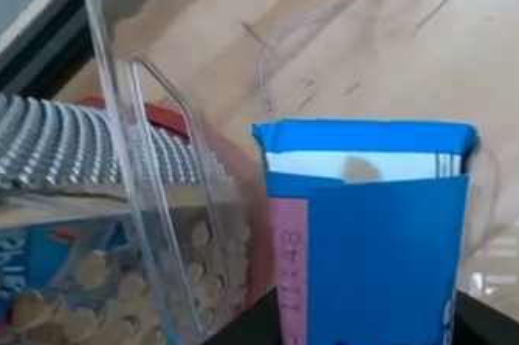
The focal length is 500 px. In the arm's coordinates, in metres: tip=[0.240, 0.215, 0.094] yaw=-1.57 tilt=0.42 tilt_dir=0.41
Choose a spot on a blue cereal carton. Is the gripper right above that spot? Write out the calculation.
Blue cereal carton: pixel (366, 294)
Spot straight below the gripper: (366, 308)
Offset right in the picture: about 0.004 m
Offset up in the picture: about 0.007 m
Picture right, in the arm's axes = (cos(yaw), sin(yaw)) = (cos(-1.57), sin(-1.57)) = (0.001, -1.000)
Picture up, in the arm's axes = (-sin(yaw), cos(yaw)) = (1.000, 0.001)
Move = offset right * picture right + offset up * picture up = 0.004 * (0.001, -1.000) + 0.007 * (1.000, 0.001) = (0.007, -0.004) m
Target = tip + move = (0.240, 0.215) + (0.007, -0.004) = (0.247, 0.211) m
Length of the move = sqrt(0.007^2 + (-0.004)^2) = 0.008 m
Lined up (within 0.02 m)? 0.008 < 0.02, so yes
